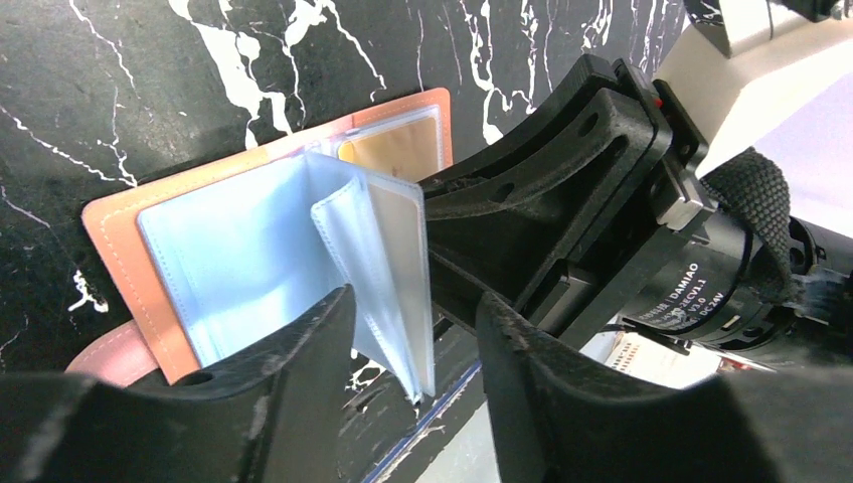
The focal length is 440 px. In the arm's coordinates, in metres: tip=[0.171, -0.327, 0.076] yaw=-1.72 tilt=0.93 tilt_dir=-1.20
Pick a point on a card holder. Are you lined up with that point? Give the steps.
Card holder: pixel (306, 225)
Going straight down, the gripper lands at: (303, 244)
Error right in the picture ~ -0.002 m
Error up in the picture ~ 0.011 m
Picture right, in the arm's axes = (cos(yaw), sin(yaw)) = (cos(-1.72), sin(-1.72)) = (-0.149, -0.989)
Picture up, in the arm's axes = (-sin(yaw), cos(yaw)) = (0.989, -0.149)
Move = error right * picture right + error up * picture up = -0.002 * (-0.149, -0.989) + 0.011 * (0.989, -0.149) = (0.011, 0.000) m
New position = tip + move = (0.171, -0.327) + (0.011, 0.000) = (0.182, -0.327) m
Length of the move = sqrt(0.011**2 + 0.000**2) = 0.011 m
Lined up (within 0.02 m)? 0.011 < 0.02, so yes
